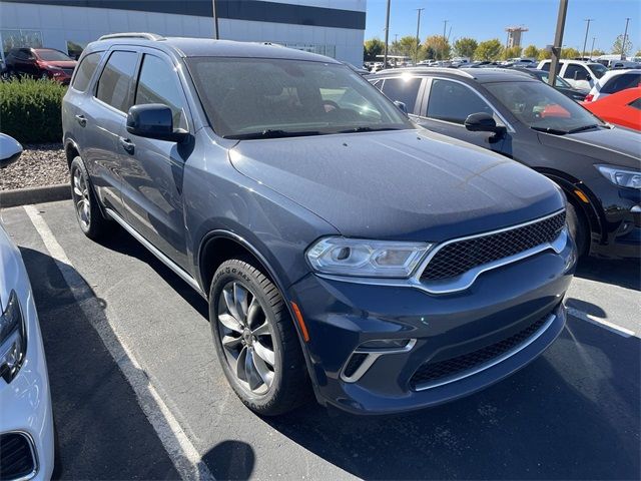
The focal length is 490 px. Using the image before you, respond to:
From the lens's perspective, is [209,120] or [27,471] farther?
[209,120]

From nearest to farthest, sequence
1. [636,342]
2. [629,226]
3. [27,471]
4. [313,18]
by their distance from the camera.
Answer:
[27,471]
[636,342]
[629,226]
[313,18]

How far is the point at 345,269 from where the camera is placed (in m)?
2.01

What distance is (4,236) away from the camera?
2398mm

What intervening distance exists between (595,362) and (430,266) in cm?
182

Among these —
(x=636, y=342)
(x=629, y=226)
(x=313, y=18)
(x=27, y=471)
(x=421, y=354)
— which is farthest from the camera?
(x=313, y=18)

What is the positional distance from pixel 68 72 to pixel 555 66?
15.6 metres

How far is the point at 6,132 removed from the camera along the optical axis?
7.88 meters

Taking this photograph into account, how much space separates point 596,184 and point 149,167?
3687 millimetres

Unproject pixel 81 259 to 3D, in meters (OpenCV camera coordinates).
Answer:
(-2.20, 0.17, 4.48)

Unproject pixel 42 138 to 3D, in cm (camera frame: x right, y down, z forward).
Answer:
(-472, -173, 827)

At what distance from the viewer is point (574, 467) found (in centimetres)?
230

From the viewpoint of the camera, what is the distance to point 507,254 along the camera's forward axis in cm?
229

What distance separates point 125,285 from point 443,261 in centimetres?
288

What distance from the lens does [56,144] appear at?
8273mm

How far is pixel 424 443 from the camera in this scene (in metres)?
2.43

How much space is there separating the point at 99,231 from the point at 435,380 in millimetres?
3822

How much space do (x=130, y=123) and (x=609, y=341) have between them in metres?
3.43

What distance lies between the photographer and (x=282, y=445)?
2.40 m

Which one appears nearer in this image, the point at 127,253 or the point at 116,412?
the point at 116,412

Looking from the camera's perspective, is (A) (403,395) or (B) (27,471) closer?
(B) (27,471)

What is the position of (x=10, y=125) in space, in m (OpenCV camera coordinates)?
(-4.99, -1.85, 7.85)

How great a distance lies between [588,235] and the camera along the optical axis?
439 cm
